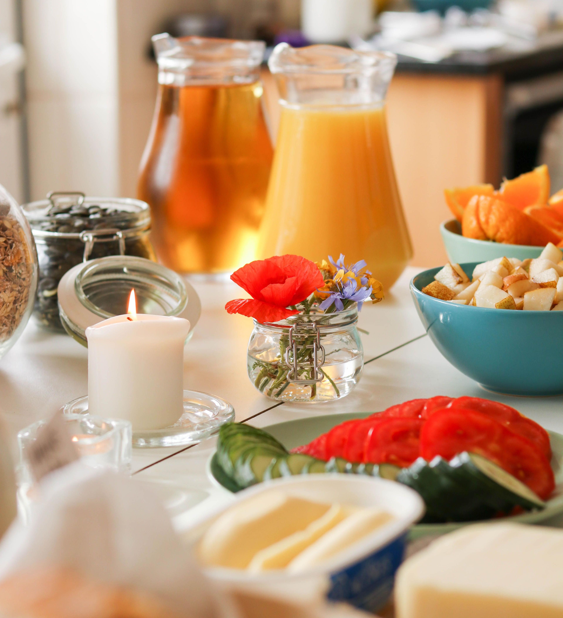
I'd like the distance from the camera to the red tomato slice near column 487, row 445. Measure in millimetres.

I'd say 719 mm.

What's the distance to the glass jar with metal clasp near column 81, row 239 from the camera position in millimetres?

About 1017 mm from the camera.

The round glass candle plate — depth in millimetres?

838 mm.

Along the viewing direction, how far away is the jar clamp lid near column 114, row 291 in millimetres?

The jar clamp lid near column 114, row 291 sits about 988 mm away.

